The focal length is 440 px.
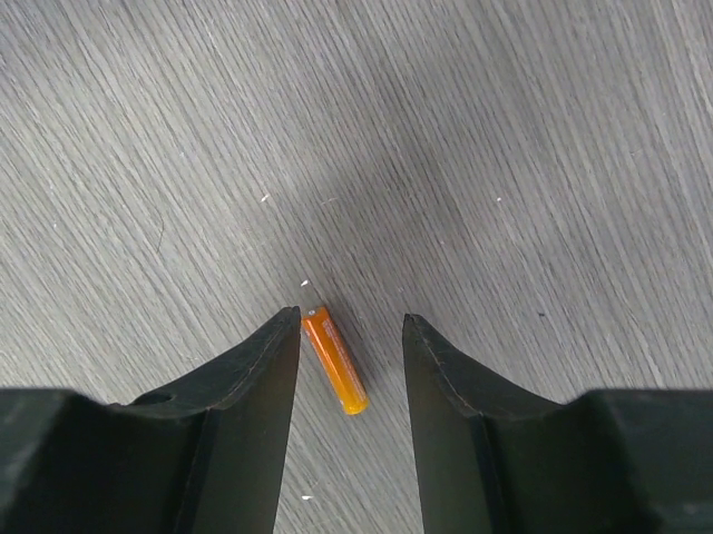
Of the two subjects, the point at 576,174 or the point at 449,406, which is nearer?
the point at 449,406

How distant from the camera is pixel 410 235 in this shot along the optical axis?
162 millimetres

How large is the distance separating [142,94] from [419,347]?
0.419 ft

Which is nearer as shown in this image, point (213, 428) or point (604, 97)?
point (213, 428)

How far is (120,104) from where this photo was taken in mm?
151

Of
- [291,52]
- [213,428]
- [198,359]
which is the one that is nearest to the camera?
[213,428]

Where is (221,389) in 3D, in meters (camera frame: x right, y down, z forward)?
(-0.025, 0.022, 0.079)

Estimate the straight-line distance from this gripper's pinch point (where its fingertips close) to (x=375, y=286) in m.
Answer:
0.022

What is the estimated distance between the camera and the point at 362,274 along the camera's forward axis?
165mm

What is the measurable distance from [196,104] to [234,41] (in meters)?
0.025

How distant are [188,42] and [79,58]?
0.124 ft

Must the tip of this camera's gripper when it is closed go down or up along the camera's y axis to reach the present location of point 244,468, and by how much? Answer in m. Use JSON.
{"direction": "down", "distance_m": 0.018}

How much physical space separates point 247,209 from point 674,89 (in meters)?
0.158

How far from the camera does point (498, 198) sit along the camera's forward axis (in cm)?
15.9

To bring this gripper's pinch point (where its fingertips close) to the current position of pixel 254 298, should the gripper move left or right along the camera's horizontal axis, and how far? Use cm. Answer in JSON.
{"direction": "left", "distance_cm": 3.7}

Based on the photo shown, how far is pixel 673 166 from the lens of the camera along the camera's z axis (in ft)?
0.518

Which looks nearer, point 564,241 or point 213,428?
point 213,428

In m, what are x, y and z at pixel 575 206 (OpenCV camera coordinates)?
(0.080, -0.022, 0.160)

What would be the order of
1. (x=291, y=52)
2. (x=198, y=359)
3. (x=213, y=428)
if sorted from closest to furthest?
(x=213, y=428)
(x=291, y=52)
(x=198, y=359)

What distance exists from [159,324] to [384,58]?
5.06 inches

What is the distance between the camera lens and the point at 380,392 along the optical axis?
0.574 ft

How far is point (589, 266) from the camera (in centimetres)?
16.5

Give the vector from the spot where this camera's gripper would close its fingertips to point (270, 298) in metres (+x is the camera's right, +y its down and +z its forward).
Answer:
(-0.031, -0.006, 0.017)

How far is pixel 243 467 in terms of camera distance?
76 millimetres

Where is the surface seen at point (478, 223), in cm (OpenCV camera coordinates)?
(4.4, -1.6, 16.1)

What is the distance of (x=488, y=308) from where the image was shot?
0.168m

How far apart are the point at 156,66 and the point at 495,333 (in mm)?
157
